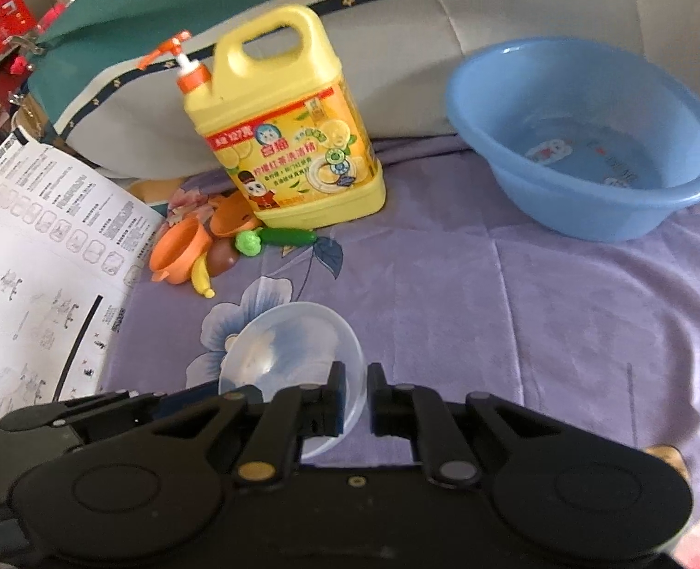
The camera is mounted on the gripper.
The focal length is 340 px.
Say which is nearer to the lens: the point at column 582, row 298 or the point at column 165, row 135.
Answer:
The point at column 582, row 298.
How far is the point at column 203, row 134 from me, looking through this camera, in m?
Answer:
Roughly 0.281 meters.
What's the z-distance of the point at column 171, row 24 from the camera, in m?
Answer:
Roughly 0.328 meters.
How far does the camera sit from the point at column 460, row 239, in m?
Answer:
Roughly 0.294 meters.
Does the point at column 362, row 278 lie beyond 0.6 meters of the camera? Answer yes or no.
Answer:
No.
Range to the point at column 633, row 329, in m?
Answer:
Roughly 0.188 meters.
